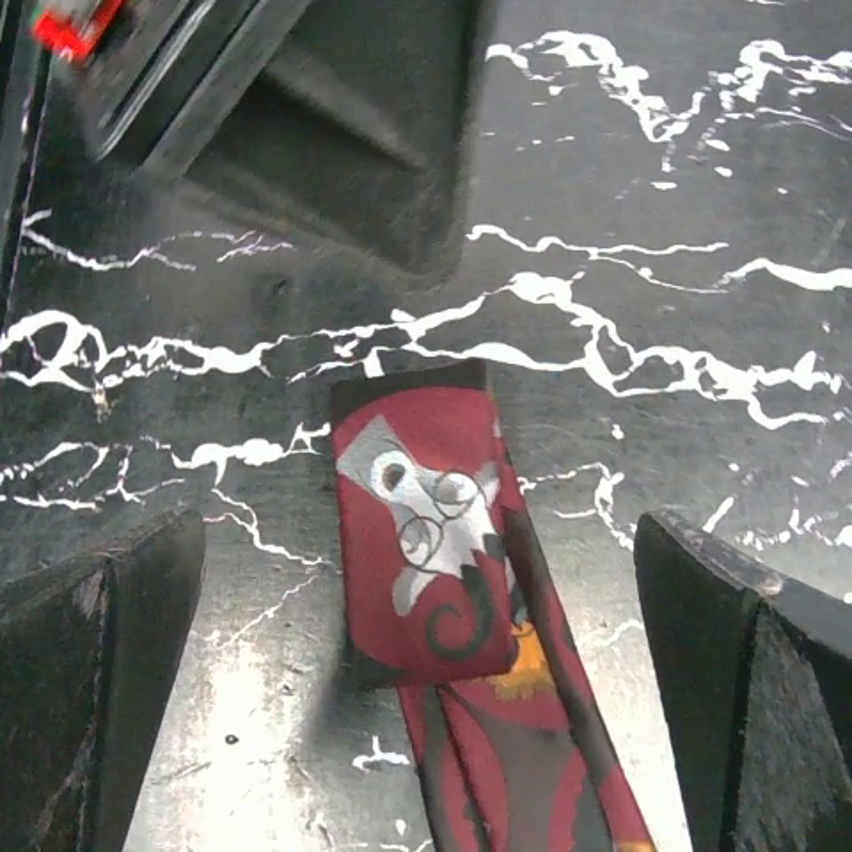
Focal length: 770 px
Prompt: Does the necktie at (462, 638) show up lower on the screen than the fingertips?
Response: yes

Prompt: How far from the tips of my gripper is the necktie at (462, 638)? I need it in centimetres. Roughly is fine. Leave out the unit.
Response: 6

